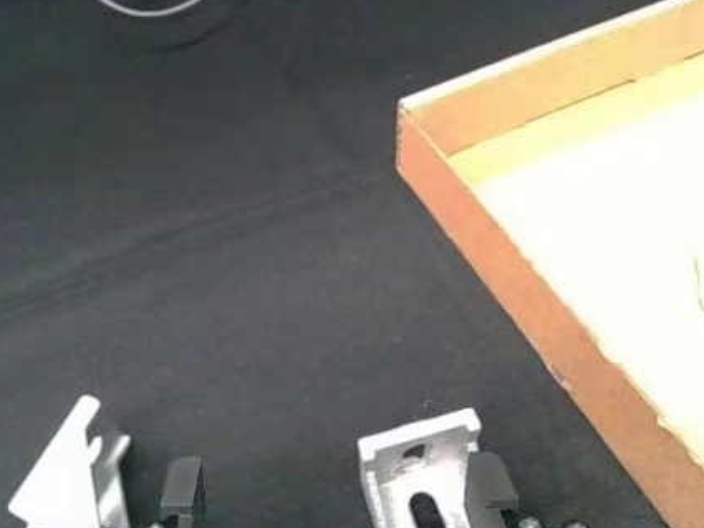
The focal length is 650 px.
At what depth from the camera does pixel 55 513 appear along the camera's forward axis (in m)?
0.181

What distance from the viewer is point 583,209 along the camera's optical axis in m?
0.289

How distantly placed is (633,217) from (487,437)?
0.393 feet

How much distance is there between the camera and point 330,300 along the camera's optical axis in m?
0.264

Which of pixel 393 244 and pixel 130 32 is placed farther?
pixel 130 32

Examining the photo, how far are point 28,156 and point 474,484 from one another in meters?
0.268

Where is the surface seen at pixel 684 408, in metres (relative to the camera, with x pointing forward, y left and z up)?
(0.238, -0.115, -0.050)

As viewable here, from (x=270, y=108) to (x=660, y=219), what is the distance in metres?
0.185

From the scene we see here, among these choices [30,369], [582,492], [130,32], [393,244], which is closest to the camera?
[582,492]

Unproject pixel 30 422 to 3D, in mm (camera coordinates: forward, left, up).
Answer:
(235, 121, -60)

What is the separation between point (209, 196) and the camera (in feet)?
0.971

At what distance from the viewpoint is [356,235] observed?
282 mm

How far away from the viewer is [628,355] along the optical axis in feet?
0.820

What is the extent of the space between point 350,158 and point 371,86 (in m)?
0.052

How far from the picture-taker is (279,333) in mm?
256

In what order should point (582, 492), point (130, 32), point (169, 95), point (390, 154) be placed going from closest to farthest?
1. point (582, 492)
2. point (390, 154)
3. point (169, 95)
4. point (130, 32)

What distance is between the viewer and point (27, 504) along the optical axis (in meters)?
0.183

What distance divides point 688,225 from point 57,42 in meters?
0.339

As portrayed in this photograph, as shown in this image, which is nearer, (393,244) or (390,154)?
(393,244)

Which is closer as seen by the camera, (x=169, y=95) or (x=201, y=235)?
(x=201, y=235)

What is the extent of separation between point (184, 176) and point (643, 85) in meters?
0.228

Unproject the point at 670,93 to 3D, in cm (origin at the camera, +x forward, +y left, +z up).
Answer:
(32.9, -15.3, 8.3)

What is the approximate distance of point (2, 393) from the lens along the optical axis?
0.791ft
